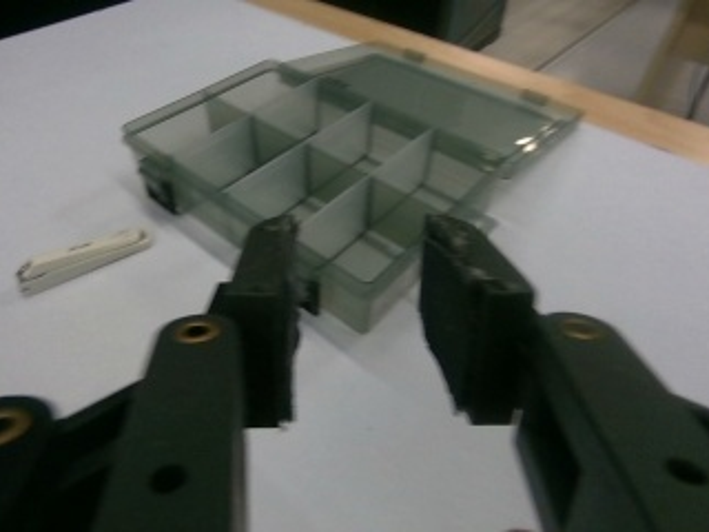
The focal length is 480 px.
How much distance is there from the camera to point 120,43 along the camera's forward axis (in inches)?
18.44

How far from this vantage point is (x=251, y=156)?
0.321m

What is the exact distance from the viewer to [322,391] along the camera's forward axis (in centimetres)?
22.0

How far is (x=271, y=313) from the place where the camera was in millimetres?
75

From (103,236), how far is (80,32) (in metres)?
0.337

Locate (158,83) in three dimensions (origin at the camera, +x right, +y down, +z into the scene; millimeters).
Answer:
(-172, -161, 412)

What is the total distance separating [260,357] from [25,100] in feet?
1.429

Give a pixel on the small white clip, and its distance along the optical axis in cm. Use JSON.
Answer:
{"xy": [83, 258], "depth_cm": 25.6}

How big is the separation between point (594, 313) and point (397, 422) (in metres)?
0.124

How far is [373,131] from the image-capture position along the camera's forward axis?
33.1 centimetres

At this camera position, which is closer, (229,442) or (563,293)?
(229,442)

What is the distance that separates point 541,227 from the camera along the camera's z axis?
0.304 metres

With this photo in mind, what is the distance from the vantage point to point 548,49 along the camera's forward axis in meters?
2.122

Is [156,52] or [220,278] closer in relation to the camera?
[220,278]

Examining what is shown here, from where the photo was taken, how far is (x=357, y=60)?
0.440 meters

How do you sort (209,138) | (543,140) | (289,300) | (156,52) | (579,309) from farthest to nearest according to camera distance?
(156,52)
(543,140)
(209,138)
(579,309)
(289,300)

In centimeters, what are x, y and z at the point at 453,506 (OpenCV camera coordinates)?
(3.8, 9.4, 19.0)

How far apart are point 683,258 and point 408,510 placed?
22.1 cm
